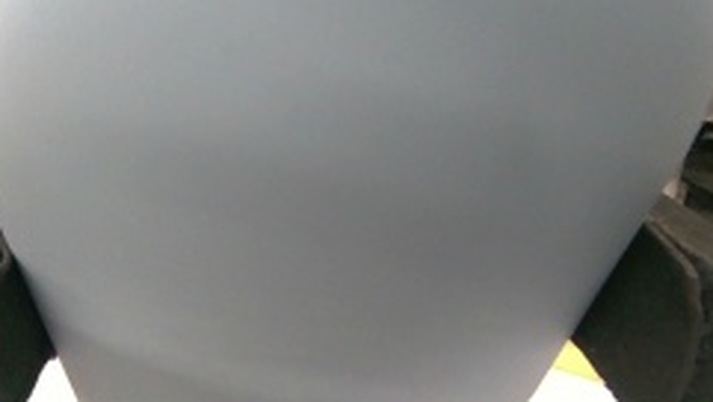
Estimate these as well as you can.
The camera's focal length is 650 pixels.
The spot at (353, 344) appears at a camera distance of 7.3 cm.
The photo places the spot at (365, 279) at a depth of 6.8 cm.
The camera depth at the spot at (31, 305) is 7.7 cm.
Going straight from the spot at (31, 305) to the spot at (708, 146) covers 214.4 cm.
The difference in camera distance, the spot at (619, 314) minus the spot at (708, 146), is -187.0 cm.
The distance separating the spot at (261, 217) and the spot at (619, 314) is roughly 5.2 cm.
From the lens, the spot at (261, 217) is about 6.3 cm away.
